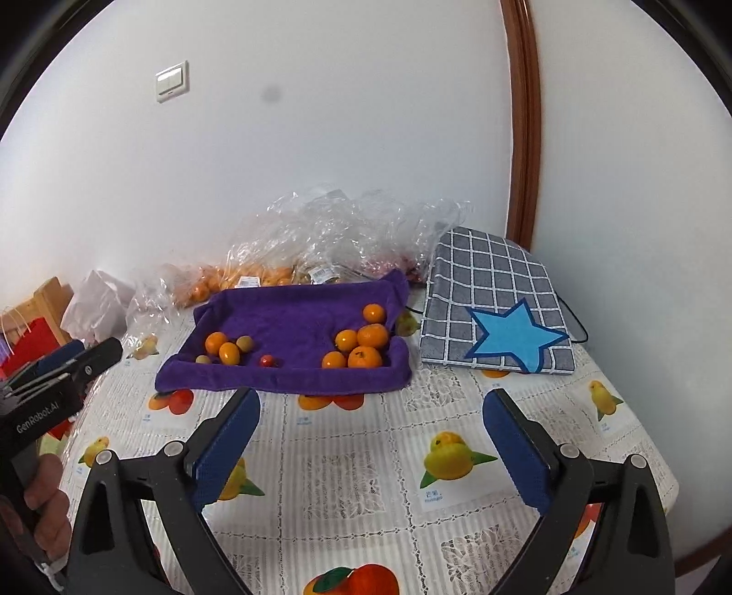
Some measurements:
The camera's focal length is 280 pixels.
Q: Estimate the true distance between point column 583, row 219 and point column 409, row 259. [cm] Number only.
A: 38.0
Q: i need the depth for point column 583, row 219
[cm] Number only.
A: 42.7
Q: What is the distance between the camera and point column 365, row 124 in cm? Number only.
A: 50.3
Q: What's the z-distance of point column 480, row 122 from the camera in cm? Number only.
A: 51.4
